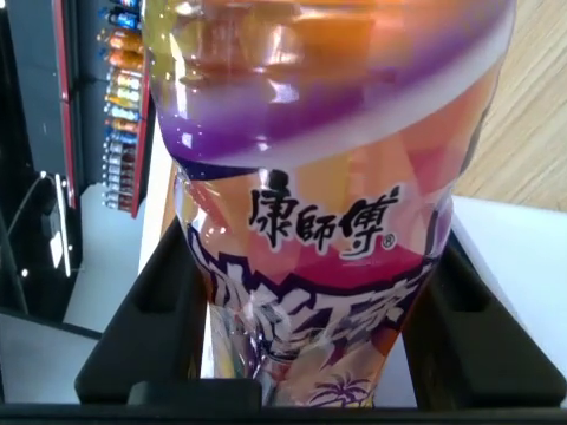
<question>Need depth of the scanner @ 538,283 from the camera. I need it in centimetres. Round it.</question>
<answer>11cm</answer>
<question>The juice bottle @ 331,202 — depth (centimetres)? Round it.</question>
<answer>7cm</answer>
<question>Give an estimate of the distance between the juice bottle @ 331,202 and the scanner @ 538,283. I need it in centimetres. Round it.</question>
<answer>8cm</answer>
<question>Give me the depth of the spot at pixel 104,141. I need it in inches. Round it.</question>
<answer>80in</answer>
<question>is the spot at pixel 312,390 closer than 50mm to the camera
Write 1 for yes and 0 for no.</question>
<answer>0</answer>
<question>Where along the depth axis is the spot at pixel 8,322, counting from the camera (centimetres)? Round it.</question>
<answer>55cm</answer>
